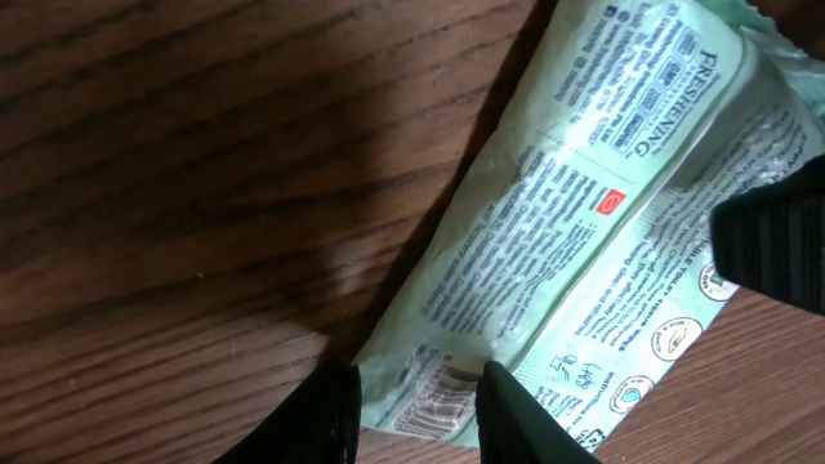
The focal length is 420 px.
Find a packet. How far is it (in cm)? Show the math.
Position in the image: (565, 285)
Edge pixels: (471, 167), (719, 308)
Apparent size = sqrt((719 - 471)^2 + (308 - 167)^2) = 285 px
True size ≈ 7.2 cm
Distance = focal length * true size / apparent size = 420 * 7.2 / 285 = 10.6 cm
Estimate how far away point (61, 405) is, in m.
0.096
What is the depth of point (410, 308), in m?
0.098
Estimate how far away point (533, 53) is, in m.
0.091
